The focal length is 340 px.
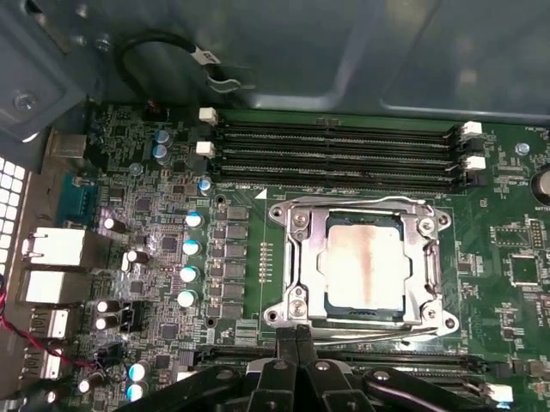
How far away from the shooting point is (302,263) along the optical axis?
17.9 centimetres

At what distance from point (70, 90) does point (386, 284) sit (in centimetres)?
17.3

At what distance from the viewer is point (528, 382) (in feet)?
0.574

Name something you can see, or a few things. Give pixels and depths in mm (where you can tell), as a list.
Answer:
- cpu cover [320, 225]: 183 mm
- thin wire lever [387, 336]
- green motherboard [507, 223]: 193 mm

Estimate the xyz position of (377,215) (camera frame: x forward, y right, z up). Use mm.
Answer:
(188, 58, -3)

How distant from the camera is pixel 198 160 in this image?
179mm

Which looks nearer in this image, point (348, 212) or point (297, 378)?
point (297, 378)

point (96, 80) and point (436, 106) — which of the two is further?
point (436, 106)

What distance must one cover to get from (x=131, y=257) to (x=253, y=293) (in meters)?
0.065

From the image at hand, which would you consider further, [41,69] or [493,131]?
[493,131]

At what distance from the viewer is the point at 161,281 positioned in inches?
7.11

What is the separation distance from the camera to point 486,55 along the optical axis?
15.3 cm

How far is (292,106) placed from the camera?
205 mm

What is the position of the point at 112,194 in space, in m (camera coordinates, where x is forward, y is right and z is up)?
(0.190, -0.090, 0.008)

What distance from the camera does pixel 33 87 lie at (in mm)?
129

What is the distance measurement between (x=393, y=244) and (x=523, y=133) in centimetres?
11.4

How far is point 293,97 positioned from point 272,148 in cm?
3.3

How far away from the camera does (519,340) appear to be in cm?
17.9
